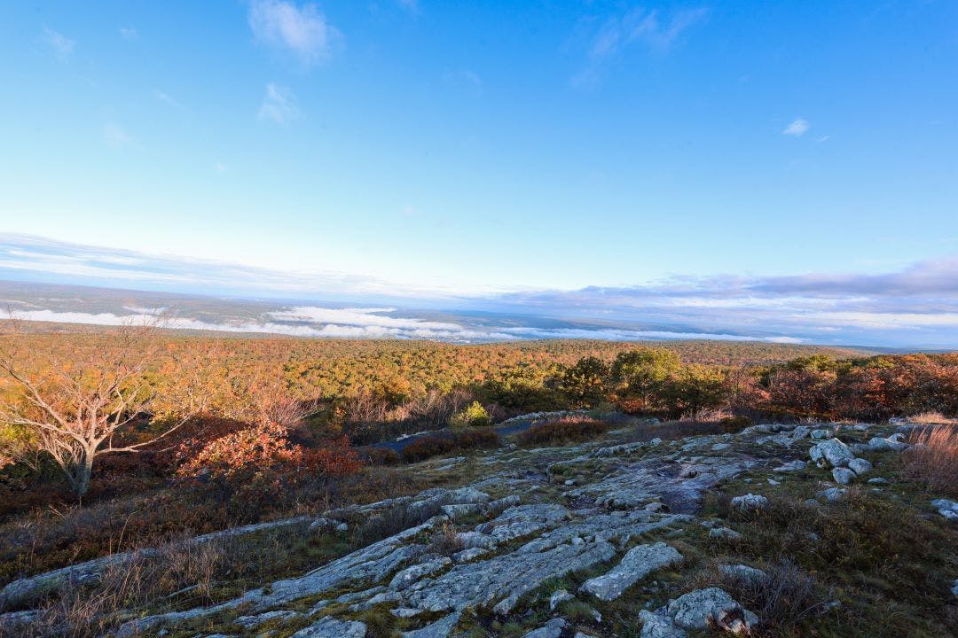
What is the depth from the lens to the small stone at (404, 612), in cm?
439.1
